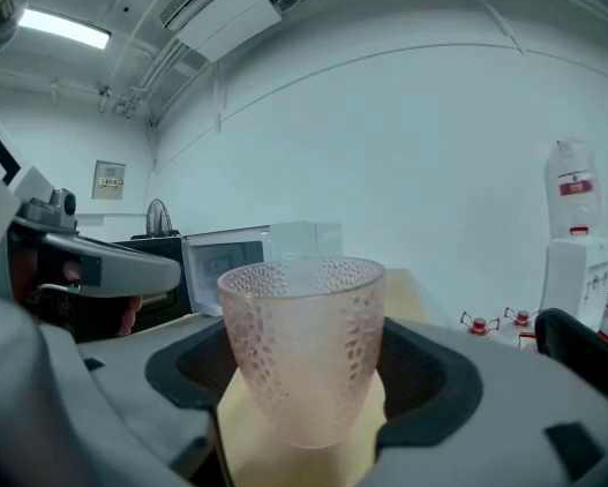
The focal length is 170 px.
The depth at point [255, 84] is 115.6 cm.
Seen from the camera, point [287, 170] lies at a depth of 108.2 cm.
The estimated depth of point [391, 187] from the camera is 82.2 cm.
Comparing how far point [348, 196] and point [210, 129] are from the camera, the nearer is point [348, 196].
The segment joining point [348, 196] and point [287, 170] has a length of 44.8 cm.
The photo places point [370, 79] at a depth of 77.2 cm.
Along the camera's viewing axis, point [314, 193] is 101.6 cm out.
